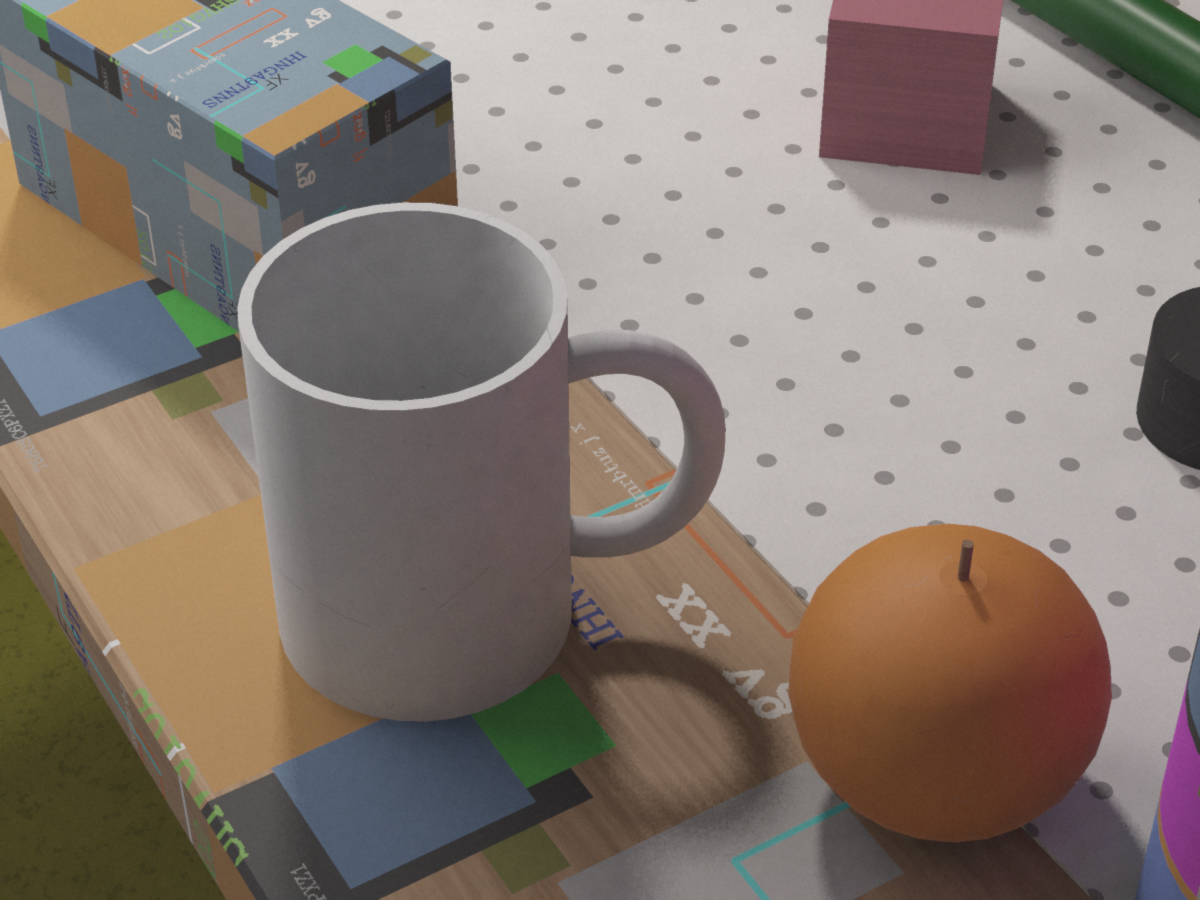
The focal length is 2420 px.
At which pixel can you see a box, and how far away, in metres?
(219,125), 0.630 metres

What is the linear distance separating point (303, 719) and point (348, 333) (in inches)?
3.64

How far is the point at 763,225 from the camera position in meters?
0.71

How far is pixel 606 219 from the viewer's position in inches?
28.22

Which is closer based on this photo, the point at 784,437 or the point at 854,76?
the point at 784,437

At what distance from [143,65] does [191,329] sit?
0.08m

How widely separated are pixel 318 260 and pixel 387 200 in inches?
4.13

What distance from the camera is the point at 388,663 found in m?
0.56

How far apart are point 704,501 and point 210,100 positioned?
17.6cm

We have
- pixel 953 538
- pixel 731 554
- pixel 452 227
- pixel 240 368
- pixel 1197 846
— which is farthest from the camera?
pixel 240 368

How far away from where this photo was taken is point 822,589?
0.53m

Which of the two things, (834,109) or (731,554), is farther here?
(834,109)

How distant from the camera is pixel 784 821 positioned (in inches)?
21.73

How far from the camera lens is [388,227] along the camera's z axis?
0.56 m

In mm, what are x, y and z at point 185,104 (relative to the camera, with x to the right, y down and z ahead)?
(-109, -91, 637)

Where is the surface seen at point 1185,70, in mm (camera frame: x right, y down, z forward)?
(179, -116, 740)

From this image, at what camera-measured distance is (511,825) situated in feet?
1.81

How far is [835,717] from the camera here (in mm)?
516
